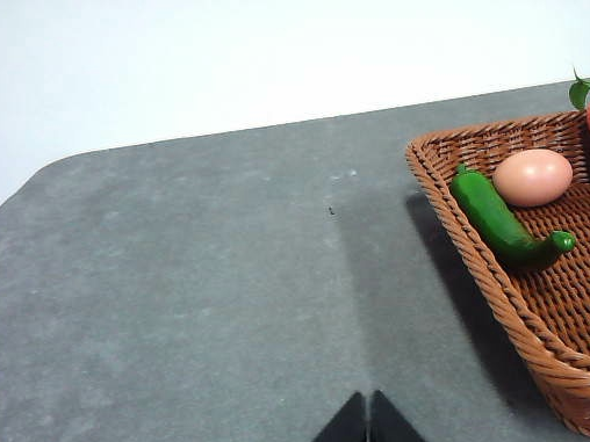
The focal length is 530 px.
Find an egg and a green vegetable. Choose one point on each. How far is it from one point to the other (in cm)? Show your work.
Egg: pixel (534, 176), depth ~ 41.0 cm
Green vegetable: pixel (516, 248), depth ~ 33.9 cm
Difference in the image plane ~ 6.9 cm
Depth difference = 41.0 - 33.9 = 7.1 cm
Total distance = sqrt(difference in the image plane**2 + depth difference**2) = sqrt(6.9**2 + 7.1**2) = 9.9 cm
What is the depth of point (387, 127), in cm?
68.7
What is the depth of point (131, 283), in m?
0.430
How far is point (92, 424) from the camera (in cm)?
30.4
